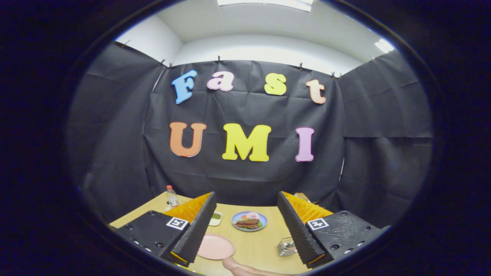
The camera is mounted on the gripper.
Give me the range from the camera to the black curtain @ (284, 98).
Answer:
95.2 cm
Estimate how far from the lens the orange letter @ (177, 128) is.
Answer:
90.8 cm
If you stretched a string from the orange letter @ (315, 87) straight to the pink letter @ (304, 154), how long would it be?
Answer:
73.2 cm
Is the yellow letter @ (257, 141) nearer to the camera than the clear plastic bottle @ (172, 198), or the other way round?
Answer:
the clear plastic bottle
